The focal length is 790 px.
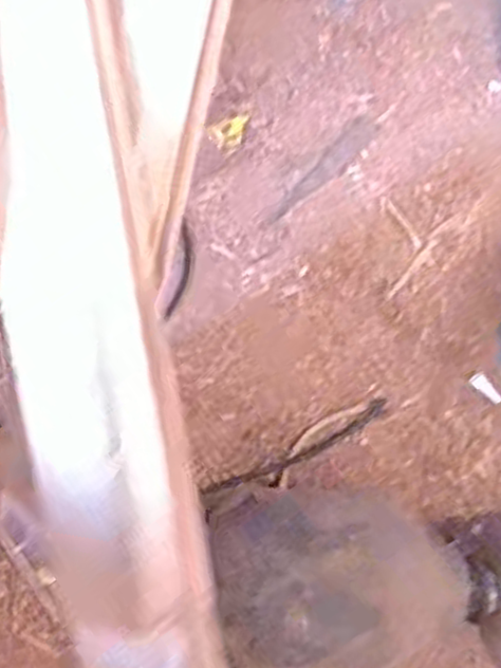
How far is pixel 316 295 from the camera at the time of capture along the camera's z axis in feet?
2.838

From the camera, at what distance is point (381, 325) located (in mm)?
861

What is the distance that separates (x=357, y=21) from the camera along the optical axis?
102.6cm

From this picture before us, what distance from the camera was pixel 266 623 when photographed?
0.558m

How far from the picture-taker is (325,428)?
80.3 cm

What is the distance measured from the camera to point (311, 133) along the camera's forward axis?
0.938m

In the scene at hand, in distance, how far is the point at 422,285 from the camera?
0.881 metres

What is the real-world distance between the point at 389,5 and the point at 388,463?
585 millimetres

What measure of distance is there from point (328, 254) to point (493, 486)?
289 millimetres

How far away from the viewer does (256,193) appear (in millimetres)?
897

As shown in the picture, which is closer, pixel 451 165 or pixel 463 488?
pixel 463 488

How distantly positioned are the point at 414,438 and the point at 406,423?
0.055 feet

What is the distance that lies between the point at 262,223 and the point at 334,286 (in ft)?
0.344

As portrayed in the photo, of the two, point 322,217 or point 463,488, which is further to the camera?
point 322,217

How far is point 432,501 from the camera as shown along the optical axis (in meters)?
0.802

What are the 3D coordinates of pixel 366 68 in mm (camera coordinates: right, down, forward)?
(131, -313, 997)

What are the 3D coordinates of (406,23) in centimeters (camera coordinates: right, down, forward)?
(18.4, -37.8, 104.2)

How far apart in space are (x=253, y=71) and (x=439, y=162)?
0.237 m

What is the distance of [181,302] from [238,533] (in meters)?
0.317

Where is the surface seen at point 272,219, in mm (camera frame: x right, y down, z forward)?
(19, -124, 890)
